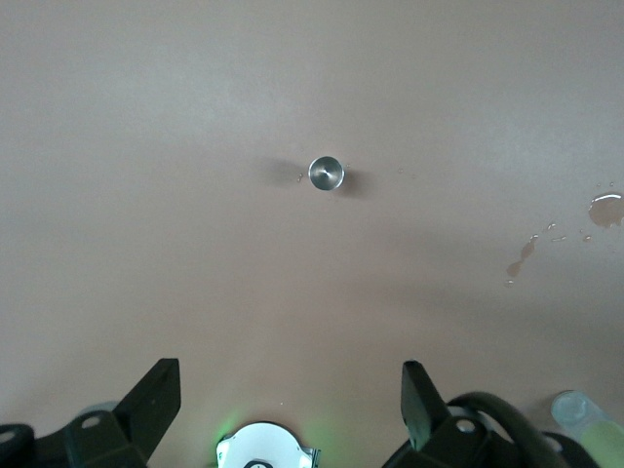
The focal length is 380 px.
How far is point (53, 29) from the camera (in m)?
0.604
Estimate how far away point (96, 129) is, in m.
0.634
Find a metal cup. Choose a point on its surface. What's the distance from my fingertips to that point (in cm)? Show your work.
Where the fingertips would meet: pixel (291, 381), depth ≈ 16.4 cm
Metal cup: pixel (326, 173), depth ≈ 53.1 cm
Ahead = object depth - fingertip depth = 53.1 - 16.4 = 36.7 cm
Right of the fingertips ≈ 2.6 cm
Down from the fingertips ≈ -15.4 cm
Total distance = sqrt(ahead^2 + right^2 + down^2) = sqrt(36.7^2 + 2.6^2 + (-15.4)^2) = 39.9 cm
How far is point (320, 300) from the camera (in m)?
0.683
